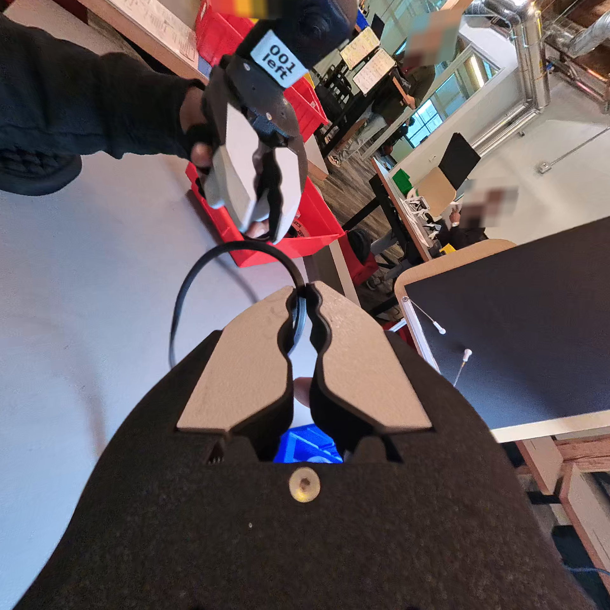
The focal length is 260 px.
Find the distance between pixel x=40, y=421 and the camera.
A) 11 centimeters
B) 22 centimeters
C) 5 centimeters
B
Find the distance between pixel x=429, y=179 and the camera.
A) 44 centimeters
B) 204 centimeters
C) 73 centimeters
D) 122 centimeters
B
Find the distance between pixel x=329, y=86 and the camera.
A) 782 centimeters
B) 1177 centimeters
C) 519 centimeters
D) 345 centimeters
D
Find the distance between pixel x=14, y=284 and the camera.
A) 14 centimeters
B) 25 centimeters
B
Find the distance between pixel x=21, y=73 and the camera.
A) 23 centimeters
B) 42 centimeters
A
Find the distance between pixel x=567, y=328 and the camera.
A) 27 centimeters
B) 91 centimeters
C) 61 centimeters
D) 41 centimeters
D
Estimate depth: pixel x=565, y=171.
A) 365 centimeters
B) 242 centimeters
A
Distance from pixel x=429, y=179 to pixel x=567, y=328?
A) 709 centimeters
B) 1327 centimeters
C) 202 centimeters
D) 379 centimeters
C
